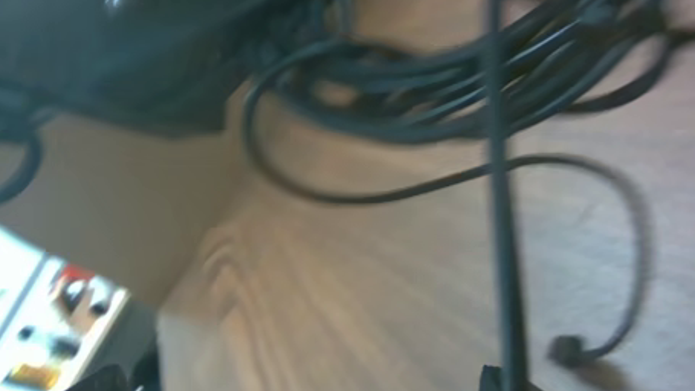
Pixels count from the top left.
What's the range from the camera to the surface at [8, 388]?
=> about 200 centimetres
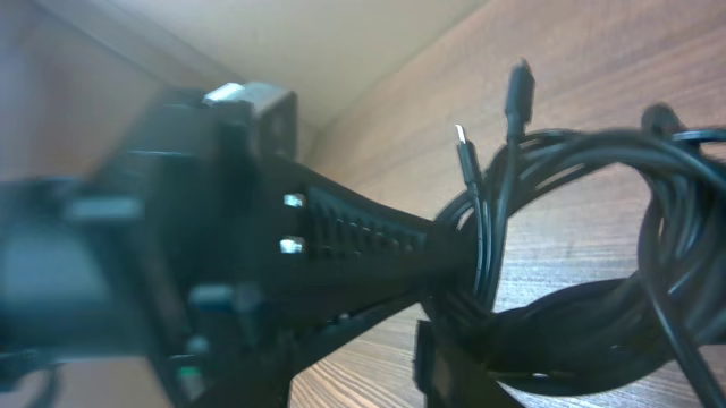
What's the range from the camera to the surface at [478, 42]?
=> about 48 centimetres
